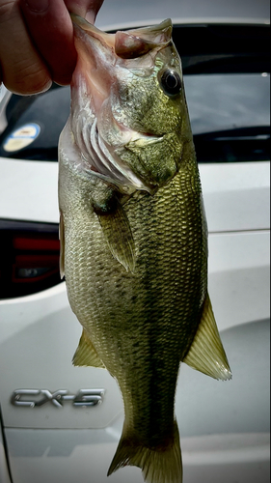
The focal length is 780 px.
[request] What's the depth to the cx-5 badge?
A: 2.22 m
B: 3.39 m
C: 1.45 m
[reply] C
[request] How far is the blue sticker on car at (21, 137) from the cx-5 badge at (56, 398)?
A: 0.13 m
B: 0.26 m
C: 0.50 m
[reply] C
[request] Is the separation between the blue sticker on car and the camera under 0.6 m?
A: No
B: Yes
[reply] A
